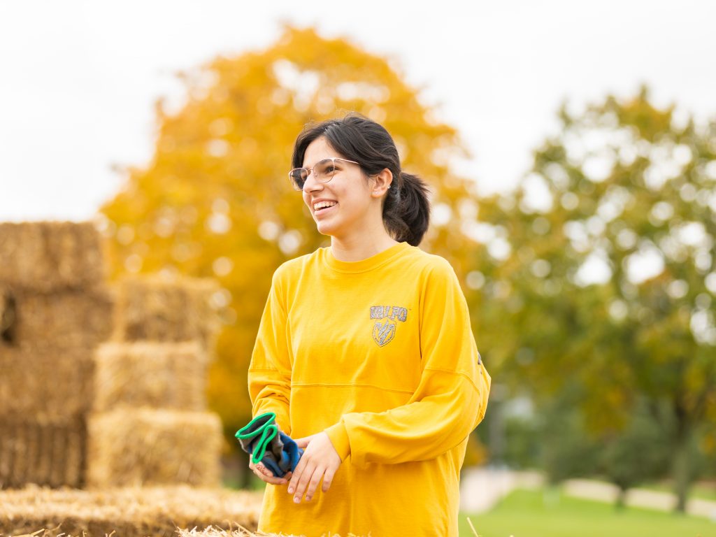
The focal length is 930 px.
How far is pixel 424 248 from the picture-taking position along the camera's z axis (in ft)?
56.6

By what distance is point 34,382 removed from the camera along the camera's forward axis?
9062 millimetres

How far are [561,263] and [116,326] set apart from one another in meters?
14.7

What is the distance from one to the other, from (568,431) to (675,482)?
17297 mm

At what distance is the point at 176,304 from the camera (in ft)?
32.2

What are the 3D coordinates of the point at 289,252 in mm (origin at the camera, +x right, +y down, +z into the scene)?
(-1291, -311, 17656)

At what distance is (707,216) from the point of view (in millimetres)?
21656

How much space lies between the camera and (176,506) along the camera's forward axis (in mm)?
4211

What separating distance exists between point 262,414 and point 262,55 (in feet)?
55.1

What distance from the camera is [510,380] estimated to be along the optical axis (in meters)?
24.9

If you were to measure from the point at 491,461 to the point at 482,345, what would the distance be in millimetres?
41363

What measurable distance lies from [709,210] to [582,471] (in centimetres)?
2487

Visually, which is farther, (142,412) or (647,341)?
(647,341)

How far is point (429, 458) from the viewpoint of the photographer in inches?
95.0

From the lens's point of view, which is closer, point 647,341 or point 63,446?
point 63,446

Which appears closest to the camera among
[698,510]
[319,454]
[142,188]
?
[319,454]

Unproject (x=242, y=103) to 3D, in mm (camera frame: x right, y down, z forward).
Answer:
(-2296, -3267, 18500)

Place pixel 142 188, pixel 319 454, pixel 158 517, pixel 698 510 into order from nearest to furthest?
pixel 319 454 → pixel 158 517 → pixel 142 188 → pixel 698 510

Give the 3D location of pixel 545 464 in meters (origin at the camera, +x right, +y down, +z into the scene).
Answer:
(8.77, 9.16, 43.53)

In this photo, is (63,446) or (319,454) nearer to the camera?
(319,454)

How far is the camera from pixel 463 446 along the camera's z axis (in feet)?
8.55

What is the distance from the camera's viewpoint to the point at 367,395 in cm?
249

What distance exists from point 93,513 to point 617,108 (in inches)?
853
